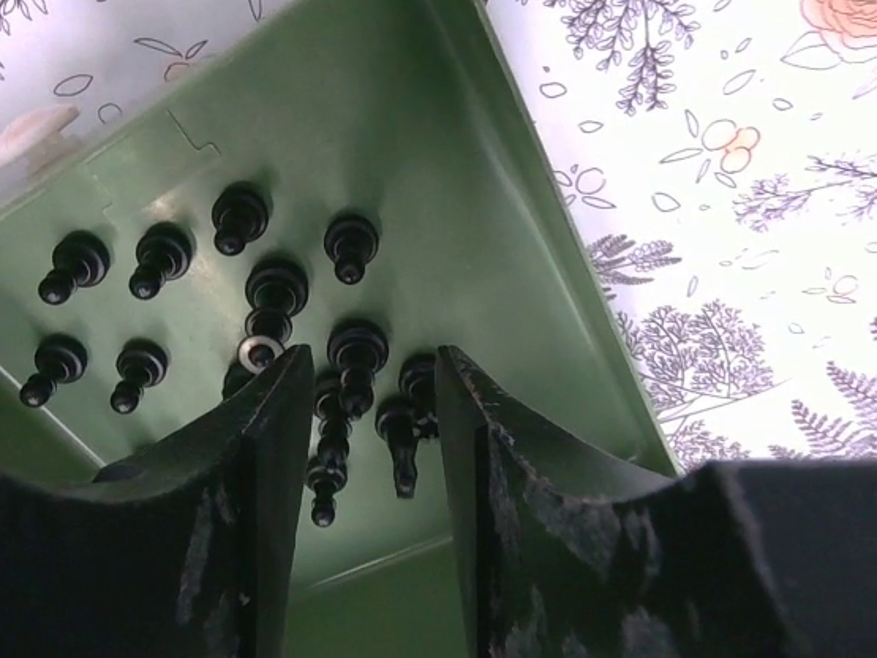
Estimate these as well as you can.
**After the wrist spins the camera 360 degrees about its viewing axis, where does the black pawn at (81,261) appear, right or left?
A. right
B. left**
B.

**For the longest reach from an image edge to the black pawn, should the arm enter from the left or right edge?
A. left
B. right**
B.

